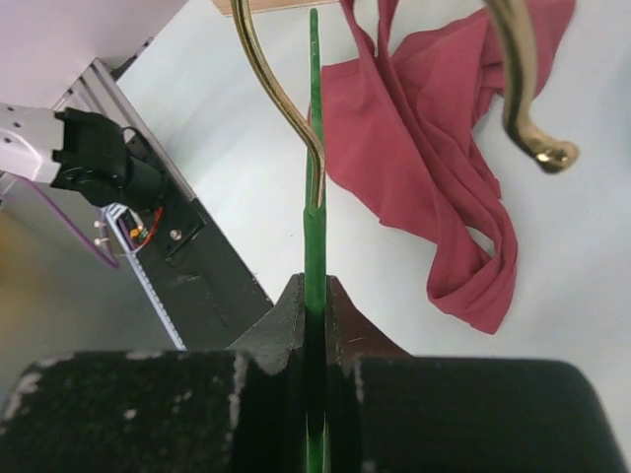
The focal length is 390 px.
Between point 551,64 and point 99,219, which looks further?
point 99,219

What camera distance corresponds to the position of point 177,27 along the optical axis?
0.602 m

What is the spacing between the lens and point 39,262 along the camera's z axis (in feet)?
1.941

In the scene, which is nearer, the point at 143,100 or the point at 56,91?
the point at 143,100

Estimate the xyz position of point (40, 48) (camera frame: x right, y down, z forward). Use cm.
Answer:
(-43.9, -30.0, 60.0)

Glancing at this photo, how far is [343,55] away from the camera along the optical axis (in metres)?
0.471

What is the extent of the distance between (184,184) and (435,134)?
33.2 cm

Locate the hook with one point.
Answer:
(277, 89)

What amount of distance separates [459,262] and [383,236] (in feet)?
0.276

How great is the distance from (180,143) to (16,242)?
0.343 meters

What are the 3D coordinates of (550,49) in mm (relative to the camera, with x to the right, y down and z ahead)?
(222, -182, 366)

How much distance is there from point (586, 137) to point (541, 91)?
0.063m

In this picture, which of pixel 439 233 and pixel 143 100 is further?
pixel 143 100

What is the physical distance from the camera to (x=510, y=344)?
336 mm

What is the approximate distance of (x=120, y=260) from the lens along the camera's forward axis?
1.735 ft

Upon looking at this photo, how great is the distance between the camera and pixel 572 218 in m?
0.341

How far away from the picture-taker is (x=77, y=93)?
65.4cm

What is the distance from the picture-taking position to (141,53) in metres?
0.636
